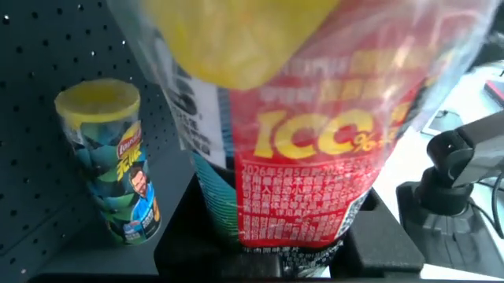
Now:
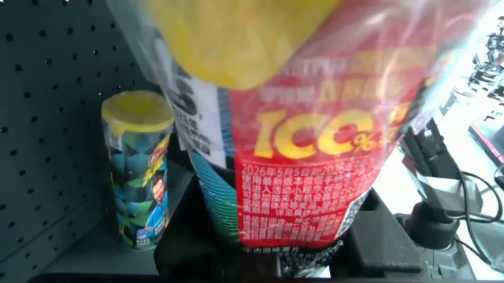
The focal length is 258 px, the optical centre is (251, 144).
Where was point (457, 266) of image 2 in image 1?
[473, 229]
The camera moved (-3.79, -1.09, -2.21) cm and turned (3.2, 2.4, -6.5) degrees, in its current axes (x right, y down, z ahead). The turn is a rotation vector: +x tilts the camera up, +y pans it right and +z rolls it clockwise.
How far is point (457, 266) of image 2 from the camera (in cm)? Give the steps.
In image 1: (473, 229)
Lens distortion: small
With the camera's turn undone = (473, 229) rotated by (-3.2, -2.4, 6.5) degrees = (448, 266)
Parallax in x = 448 − 457 = -9 px, too small to triangulate
Estimated depth ≈ 41.4 cm
